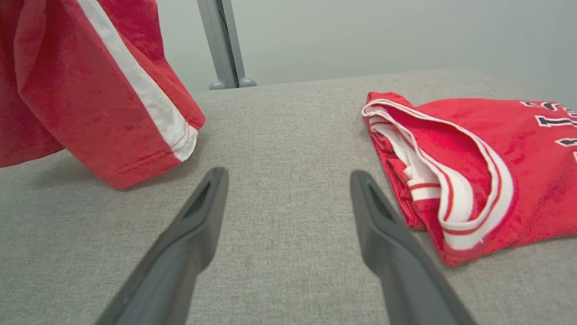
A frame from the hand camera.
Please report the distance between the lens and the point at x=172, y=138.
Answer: ~0.249 meters
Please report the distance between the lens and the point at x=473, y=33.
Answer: ~0.632 meters
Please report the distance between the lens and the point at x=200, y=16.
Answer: ~0.626 meters
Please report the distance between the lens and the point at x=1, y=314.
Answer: ~0.195 meters
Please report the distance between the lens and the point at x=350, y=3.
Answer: ~0.605 meters
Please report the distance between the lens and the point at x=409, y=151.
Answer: ~0.245 meters
